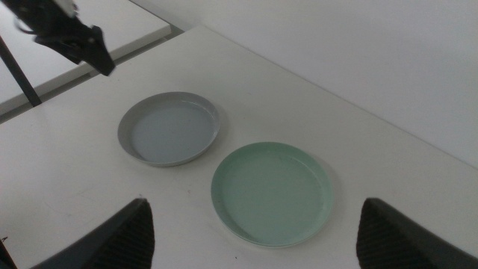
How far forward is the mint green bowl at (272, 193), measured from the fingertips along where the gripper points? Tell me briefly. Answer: Looks like 37.1 centimeters.
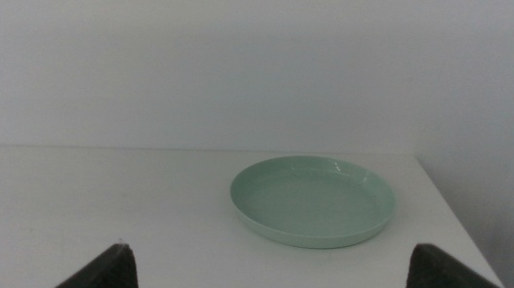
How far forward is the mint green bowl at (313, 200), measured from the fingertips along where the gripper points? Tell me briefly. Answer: Looks like 36.4 centimeters.
